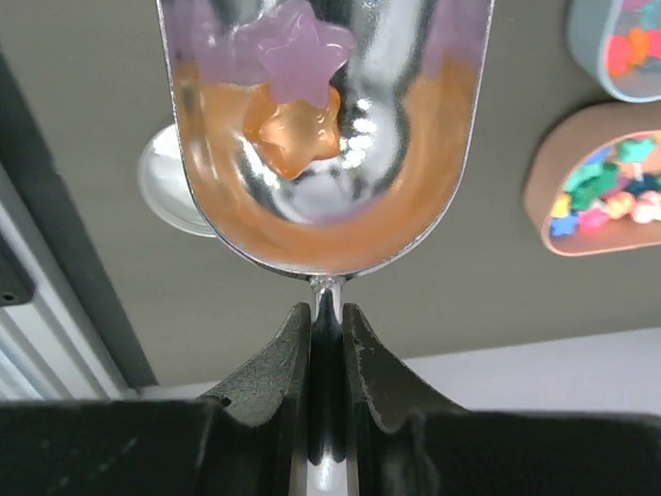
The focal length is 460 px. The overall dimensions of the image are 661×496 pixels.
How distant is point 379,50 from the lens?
0.089 metres

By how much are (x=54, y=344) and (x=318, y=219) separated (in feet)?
1.203

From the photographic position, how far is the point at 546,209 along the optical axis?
11.55 inches

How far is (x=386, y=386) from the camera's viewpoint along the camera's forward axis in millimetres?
87

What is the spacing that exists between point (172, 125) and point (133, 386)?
12.88 inches

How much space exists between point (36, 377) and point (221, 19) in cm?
42.9

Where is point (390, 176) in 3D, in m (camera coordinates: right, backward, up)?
(0.013, -0.101, 0.016)

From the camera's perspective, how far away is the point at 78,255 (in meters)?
0.326

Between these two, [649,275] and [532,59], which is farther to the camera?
[649,275]

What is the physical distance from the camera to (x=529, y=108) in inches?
11.15

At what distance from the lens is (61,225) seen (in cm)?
30.6

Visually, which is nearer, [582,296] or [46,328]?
[46,328]

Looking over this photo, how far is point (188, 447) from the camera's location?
33 millimetres

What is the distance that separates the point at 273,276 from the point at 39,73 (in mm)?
197

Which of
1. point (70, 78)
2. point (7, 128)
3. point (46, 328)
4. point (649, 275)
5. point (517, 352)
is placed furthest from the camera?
point (517, 352)

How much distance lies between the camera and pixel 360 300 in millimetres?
397

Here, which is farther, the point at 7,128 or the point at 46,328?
the point at 46,328

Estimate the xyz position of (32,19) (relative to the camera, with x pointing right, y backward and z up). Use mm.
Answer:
(-138, -214, 105)

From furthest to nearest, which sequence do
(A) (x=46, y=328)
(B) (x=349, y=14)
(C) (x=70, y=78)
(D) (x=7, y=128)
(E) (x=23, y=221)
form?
(A) (x=46, y=328) → (E) (x=23, y=221) → (D) (x=7, y=128) → (C) (x=70, y=78) → (B) (x=349, y=14)

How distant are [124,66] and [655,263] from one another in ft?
1.523

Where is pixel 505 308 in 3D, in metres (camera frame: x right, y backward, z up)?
(0.170, -0.438, -0.058)

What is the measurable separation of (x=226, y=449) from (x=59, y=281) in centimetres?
35.4

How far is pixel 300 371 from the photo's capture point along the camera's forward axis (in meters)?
0.094
